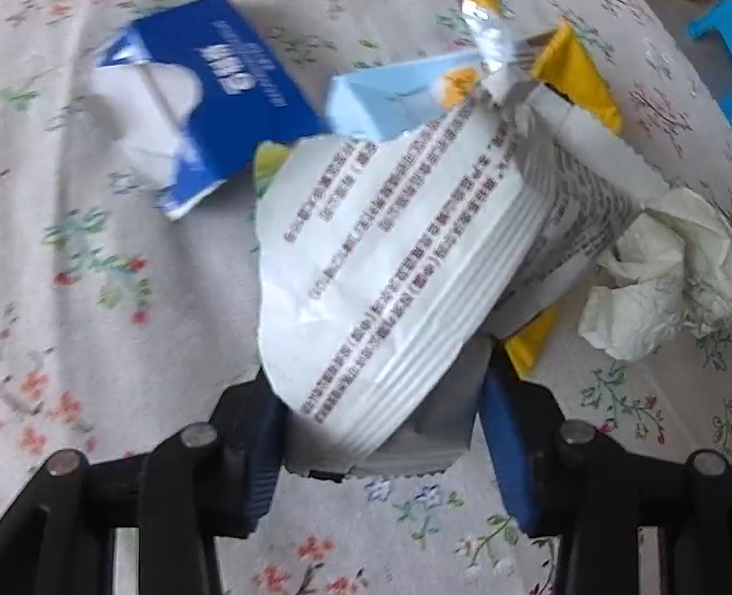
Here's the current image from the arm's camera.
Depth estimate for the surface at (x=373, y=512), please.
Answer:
Roughly 15.0 centimetres.
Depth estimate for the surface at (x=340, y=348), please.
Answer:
Roughly 8.4 centimetres.
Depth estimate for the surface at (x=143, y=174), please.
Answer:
Roughly 16.0 centimetres.
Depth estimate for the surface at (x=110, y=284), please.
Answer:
Roughly 14.7 centimetres.
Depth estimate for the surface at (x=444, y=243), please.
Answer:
Roughly 7.5 centimetres.
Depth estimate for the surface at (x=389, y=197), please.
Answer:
Roughly 7.8 centimetres.
